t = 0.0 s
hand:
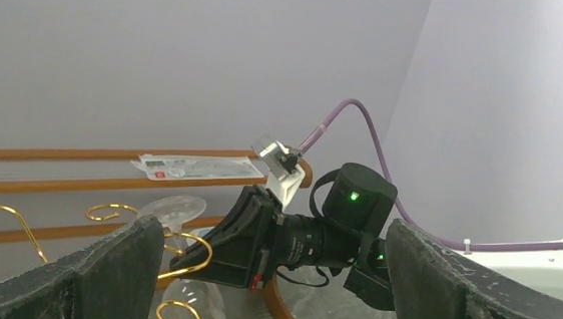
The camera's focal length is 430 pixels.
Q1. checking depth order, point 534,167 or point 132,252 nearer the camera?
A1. Of point 534,167 and point 132,252, the shallower in depth is point 132,252.

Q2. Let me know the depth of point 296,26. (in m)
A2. From where the picture was taken, point 296,26 is about 0.833 m away.

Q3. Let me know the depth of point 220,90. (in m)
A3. Point 220,90 sits 0.812 m from the camera.

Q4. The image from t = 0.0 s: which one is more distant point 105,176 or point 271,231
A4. Of point 105,176 and point 271,231, the more distant from the viewpoint is point 105,176.

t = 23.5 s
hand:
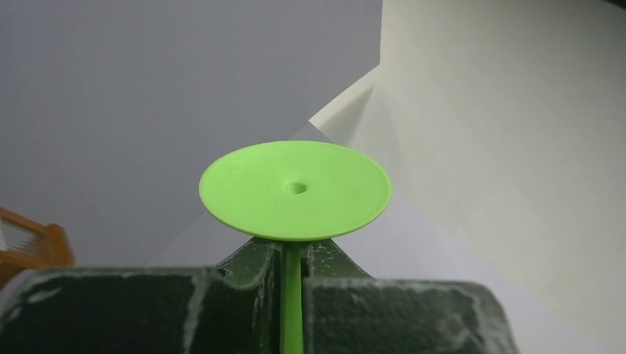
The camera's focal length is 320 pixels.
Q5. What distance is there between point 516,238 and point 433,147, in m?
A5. The 3D distance between point 516,238 and point 433,147 comes to 0.365 m.

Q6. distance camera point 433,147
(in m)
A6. As far as I can tell, point 433,147 is 1.065 m from the camera.

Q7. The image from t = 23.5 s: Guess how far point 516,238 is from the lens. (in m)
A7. Looking through the camera, point 516,238 is about 0.892 m away.

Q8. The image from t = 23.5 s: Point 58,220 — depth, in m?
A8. The photo places point 58,220 at a depth of 0.635 m.

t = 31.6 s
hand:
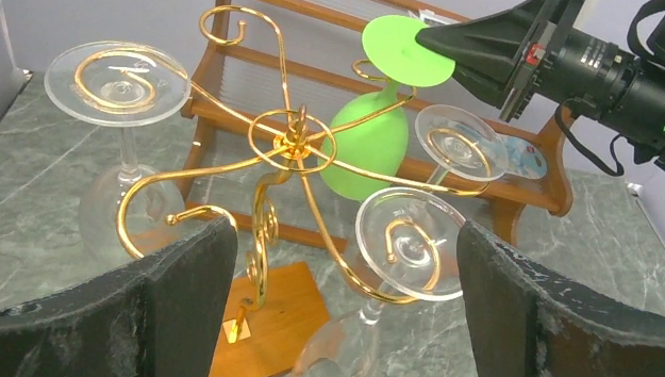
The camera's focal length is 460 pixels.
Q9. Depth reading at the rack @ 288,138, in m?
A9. The camera sees the rack @ 288,138 at a depth of 0.288 m.

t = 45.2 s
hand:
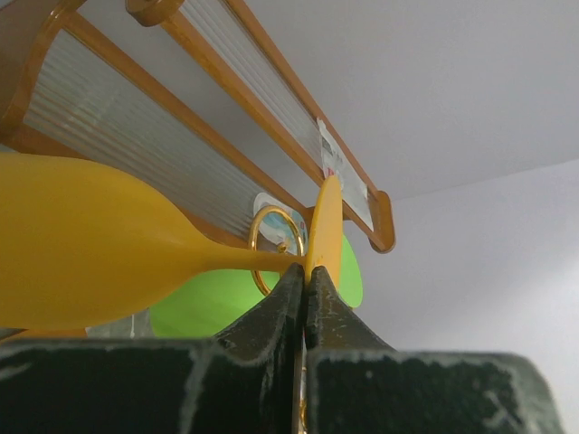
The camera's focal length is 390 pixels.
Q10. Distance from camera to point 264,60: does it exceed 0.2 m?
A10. yes

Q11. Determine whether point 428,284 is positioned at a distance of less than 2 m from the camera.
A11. yes

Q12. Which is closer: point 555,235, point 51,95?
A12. Looking at point 555,235 and point 51,95, the camera sits closer to point 51,95.

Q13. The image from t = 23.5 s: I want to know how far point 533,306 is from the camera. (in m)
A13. Point 533,306 lies at roughly 0.739 m from the camera.

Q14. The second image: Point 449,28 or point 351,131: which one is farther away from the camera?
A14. Measured from the camera, the farther of point 449,28 and point 351,131 is point 449,28.

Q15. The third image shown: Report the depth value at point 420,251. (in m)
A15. The camera is separated from point 420,251 by 0.234 m.

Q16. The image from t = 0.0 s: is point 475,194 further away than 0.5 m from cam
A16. yes

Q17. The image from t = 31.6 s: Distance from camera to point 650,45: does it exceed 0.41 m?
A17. no

